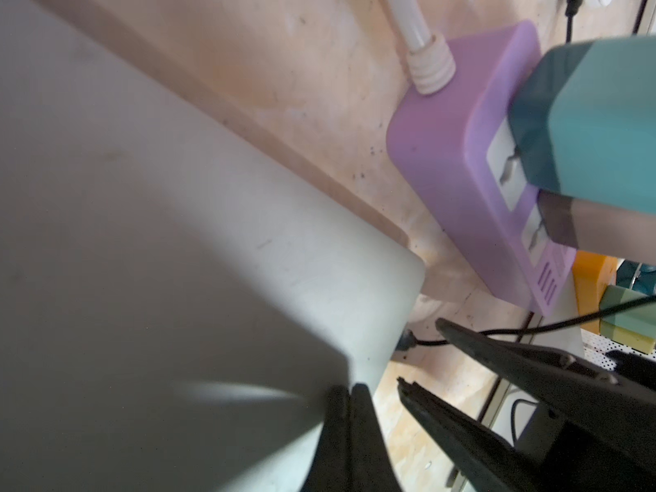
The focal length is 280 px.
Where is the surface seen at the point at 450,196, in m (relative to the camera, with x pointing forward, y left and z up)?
(0.099, -0.046, 0.017)

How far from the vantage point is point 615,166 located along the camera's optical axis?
0.07m

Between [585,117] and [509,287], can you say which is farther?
[509,287]

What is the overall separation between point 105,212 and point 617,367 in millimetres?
203

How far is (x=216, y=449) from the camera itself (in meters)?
0.07

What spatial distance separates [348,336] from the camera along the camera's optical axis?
0.09 m

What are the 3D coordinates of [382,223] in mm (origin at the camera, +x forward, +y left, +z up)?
(105, -21, 8)

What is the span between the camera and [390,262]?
9.5 cm

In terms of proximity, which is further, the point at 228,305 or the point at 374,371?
the point at 374,371

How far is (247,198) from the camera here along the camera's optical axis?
2.44 inches

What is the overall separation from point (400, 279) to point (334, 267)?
0.03 m

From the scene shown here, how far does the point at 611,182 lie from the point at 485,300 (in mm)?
118

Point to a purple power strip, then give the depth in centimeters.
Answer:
(440,140), 7.9 centimeters

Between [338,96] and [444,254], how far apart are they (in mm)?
90

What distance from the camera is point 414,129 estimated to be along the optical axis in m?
0.09

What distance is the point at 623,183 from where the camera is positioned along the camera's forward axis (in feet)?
0.24

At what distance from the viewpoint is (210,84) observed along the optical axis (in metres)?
0.06

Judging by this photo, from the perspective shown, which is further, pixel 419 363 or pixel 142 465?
pixel 419 363
